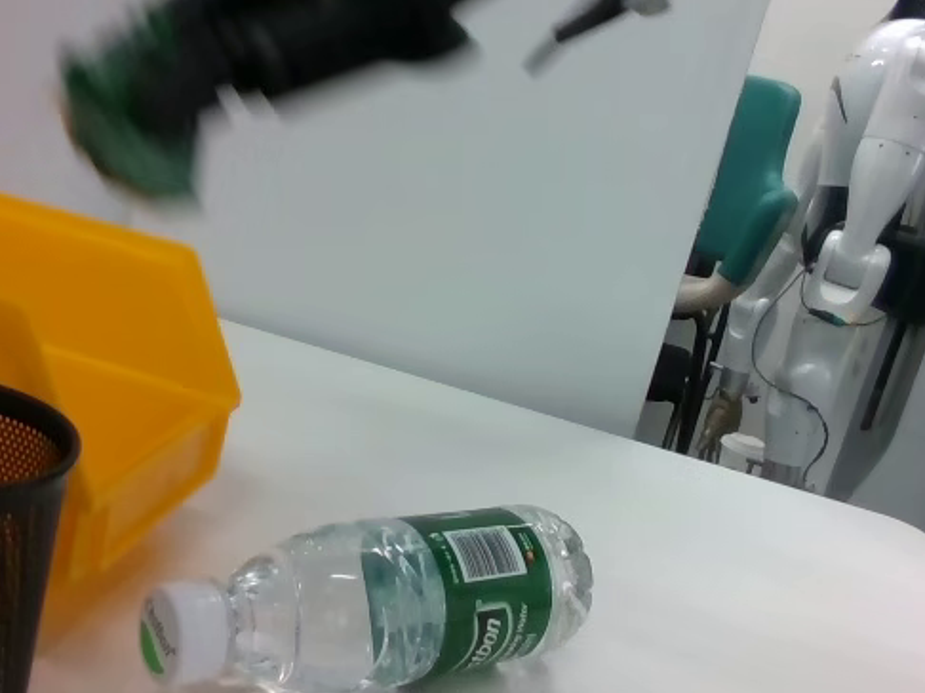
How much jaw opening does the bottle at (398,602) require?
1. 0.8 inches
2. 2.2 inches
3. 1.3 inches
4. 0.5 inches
2
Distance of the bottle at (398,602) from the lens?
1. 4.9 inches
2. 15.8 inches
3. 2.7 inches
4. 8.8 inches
2
